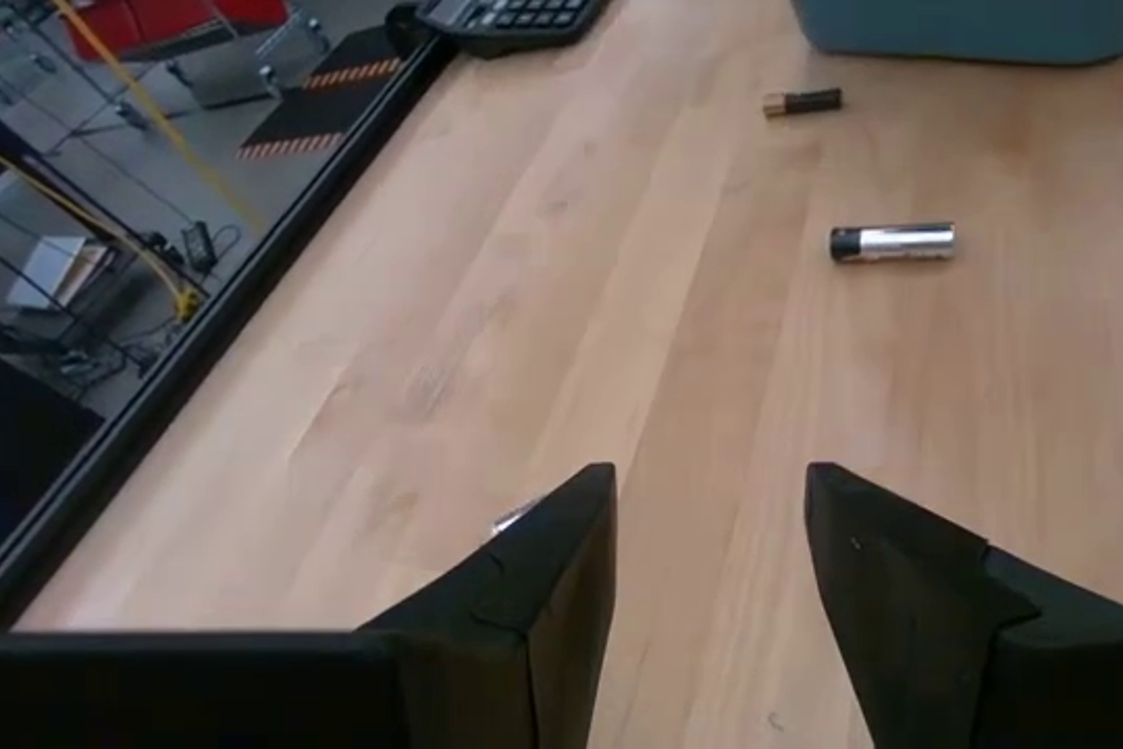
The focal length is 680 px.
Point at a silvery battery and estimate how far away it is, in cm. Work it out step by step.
Position in the image: (893, 246)
Edges: (830, 244), (955, 240)
Apparent size = sqrt((955 - 830)**2 + (244 - 240)**2) = 125 px
Actual size ~ 4.9 cm
Distance = focal length * actual size / apparent size = 680 * 4.9 / 125 = 26.7 cm
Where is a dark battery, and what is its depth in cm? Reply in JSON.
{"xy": [803, 102], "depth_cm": 36.2}
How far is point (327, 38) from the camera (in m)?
3.675
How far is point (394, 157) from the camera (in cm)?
50.8
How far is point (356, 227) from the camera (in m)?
0.458
